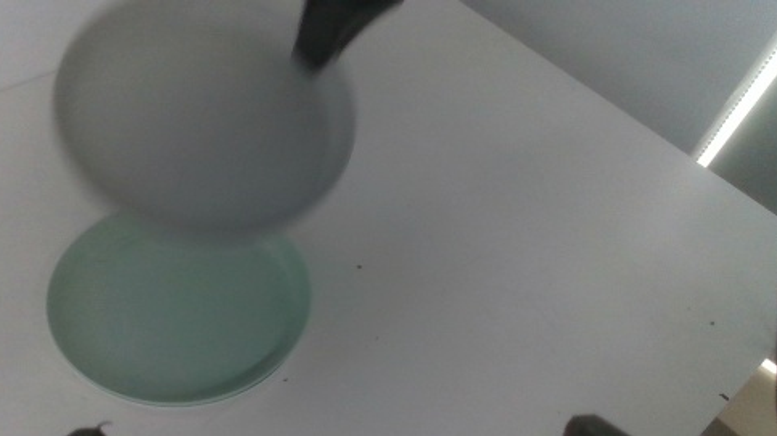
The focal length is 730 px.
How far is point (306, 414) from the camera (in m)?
0.50
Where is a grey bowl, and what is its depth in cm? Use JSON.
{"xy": [208, 115], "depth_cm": 41.6}
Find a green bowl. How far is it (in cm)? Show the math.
Position in the image: (177, 314)
Endpoints: (46, 295), (301, 333)
Size in pixels = √((301 − 46)² + (333 − 295)²) = 258 px
True size ≈ 18.1 cm
Depth = focal length × true size ÷ size in pixels = 730 × 18.1 ÷ 258 = 51.2 cm
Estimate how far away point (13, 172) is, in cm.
60.7
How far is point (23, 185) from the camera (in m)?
0.60
